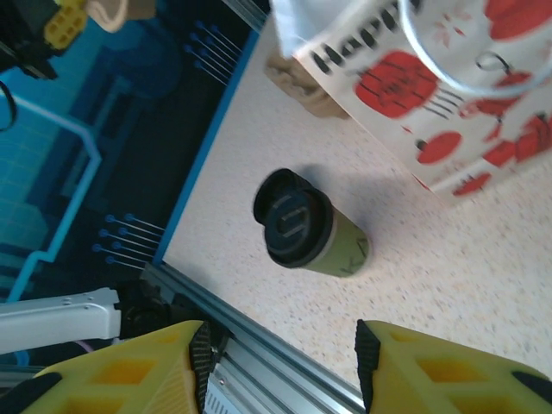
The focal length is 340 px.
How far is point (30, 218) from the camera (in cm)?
69.3
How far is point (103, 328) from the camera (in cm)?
46.9
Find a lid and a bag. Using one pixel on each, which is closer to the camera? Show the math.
Lid: at (299, 219), depth ≈ 34.2 cm
Bag: at (447, 108), depth ≈ 24.1 cm
Compare the depths: 24.1 < 34.2
Closer to the camera: bag
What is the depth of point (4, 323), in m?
0.401
